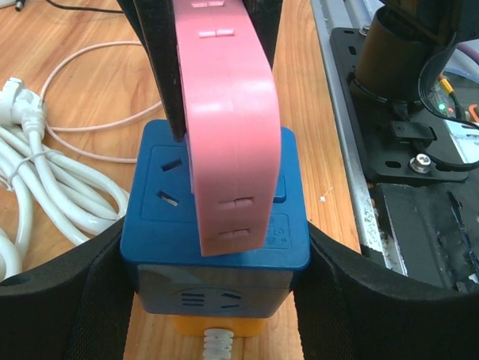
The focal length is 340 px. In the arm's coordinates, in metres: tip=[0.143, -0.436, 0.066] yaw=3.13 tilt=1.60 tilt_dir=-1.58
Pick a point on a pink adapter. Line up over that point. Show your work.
Pink adapter: at (232, 113)
Spot straight below the gripper: (217, 215)
Error right in the image ≈ 0.003 m
Error up in the image ≈ -0.038 m, after correcting for the viewing angle (in raw pixels, the point is above the landing spot)
Image right, in the arm's axes = (cos(yaw), sin(yaw)) = (cos(3.13), sin(3.13)) = (-1.000, 0.012)
Image up, in the arm's axes = (-sin(yaw), cos(yaw)) = (-0.012, -1.000)
Move = error right × image right + error up × image up = 0.003 × (-1.000, 0.012) + (-0.038) × (-0.012, -1.000) = (-0.003, 0.038) m
Goal = tip + move = (0.143, -0.436) + (-0.003, 0.038) = (0.140, -0.398) m
Distance to move = √((-0.003)² + 0.038²) = 0.038 m
Lined up already (within 0.02 m)? 0.038 ≥ 0.02, so no
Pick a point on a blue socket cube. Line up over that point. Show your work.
Blue socket cube: at (232, 284)
Spot straight below the gripper: (217, 215)
Error right in the image ≈ 0.005 m
Error up in the image ≈ -0.040 m
Image right, in the arm's axes = (cos(yaw), sin(yaw)) = (cos(3.13), sin(3.13)) = (-1.000, 0.012)
Image up, in the arm's axes = (-sin(yaw), cos(yaw)) = (-0.012, -1.000)
Move = error right × image right + error up × image up = 0.005 × (-1.000, 0.012) + (-0.040) × (-0.012, -1.000) = (-0.005, 0.040) m
Goal = tip + move = (0.143, -0.436) + (-0.005, 0.040) = (0.138, -0.396) m
Distance to move = √((-0.005)² + 0.040²) = 0.040 m
Lined up already (within 0.02 m)? 0.040 ≥ 0.02, so no
